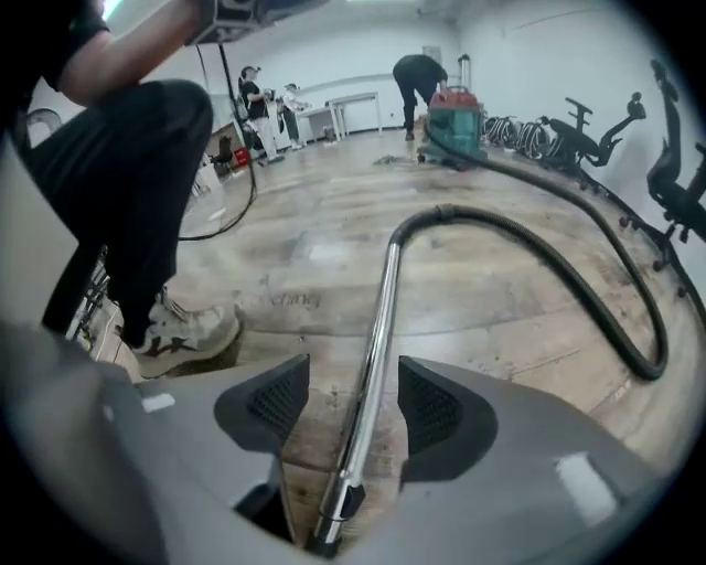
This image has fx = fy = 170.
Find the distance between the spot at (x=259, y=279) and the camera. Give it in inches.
15.1
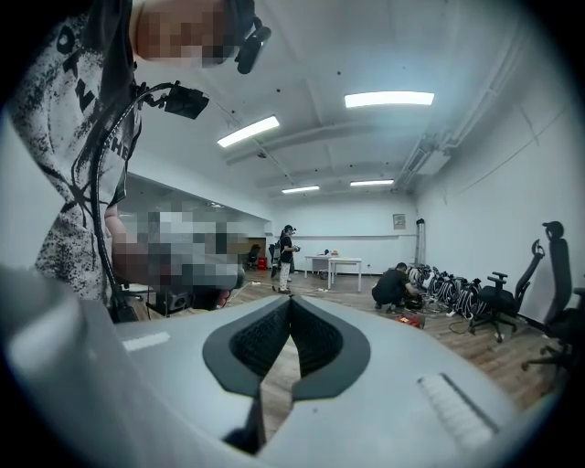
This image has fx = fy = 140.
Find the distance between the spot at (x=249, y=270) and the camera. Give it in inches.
187.6
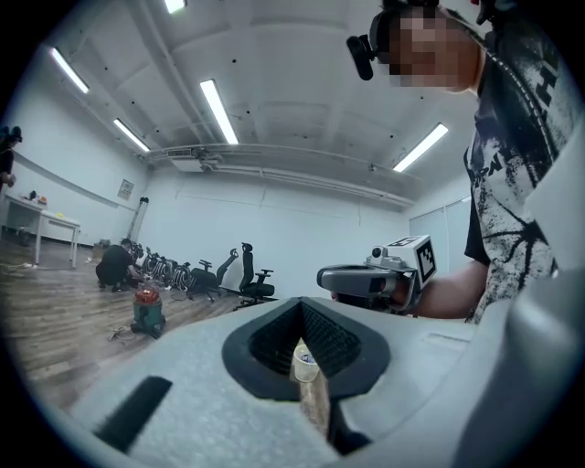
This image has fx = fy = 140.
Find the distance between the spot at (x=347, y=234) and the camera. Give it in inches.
118.0
